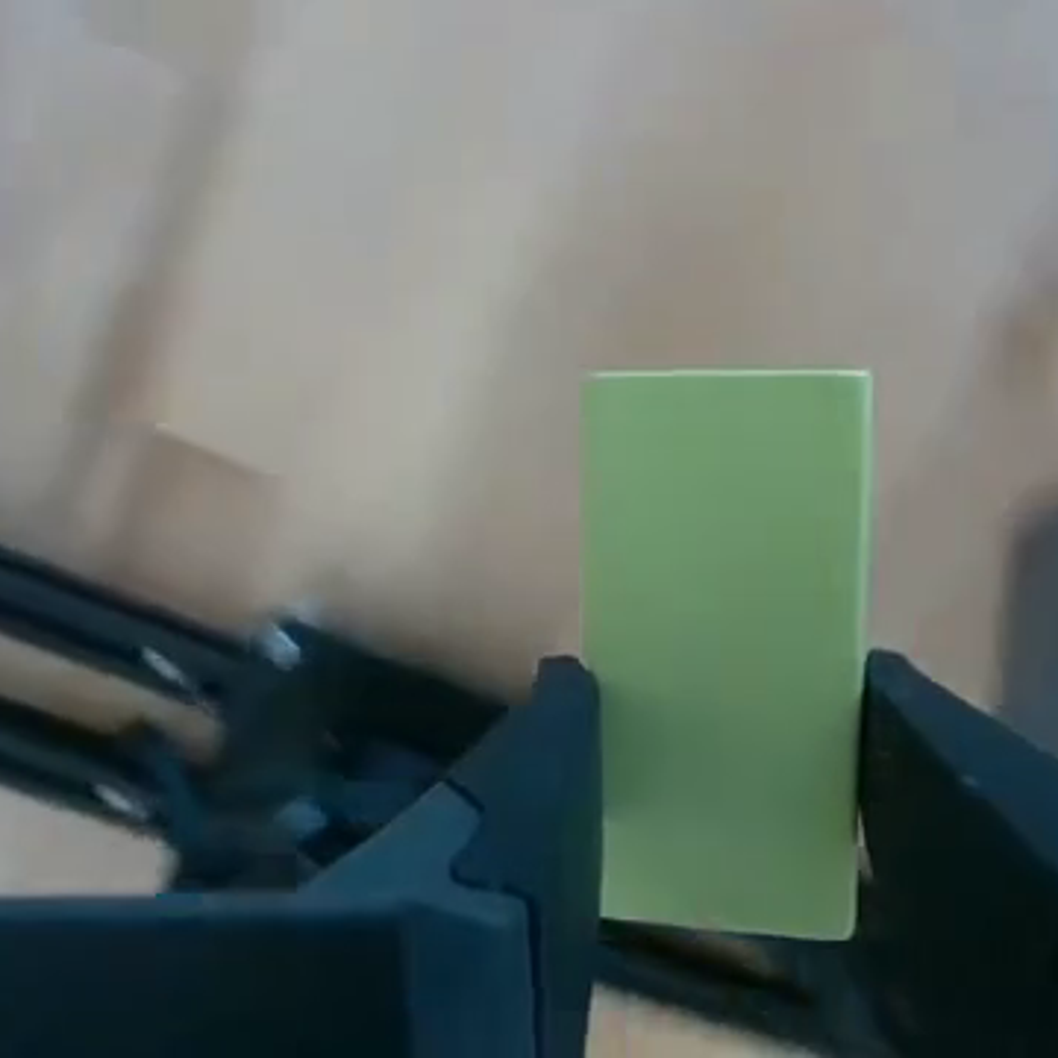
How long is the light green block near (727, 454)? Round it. Around 5 cm long.
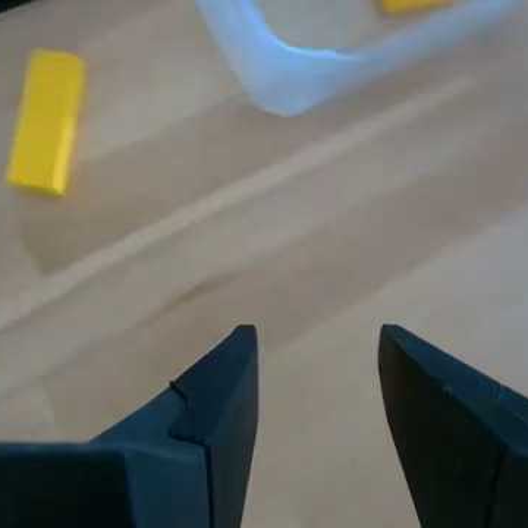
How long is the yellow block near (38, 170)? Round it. Around 8 cm long.
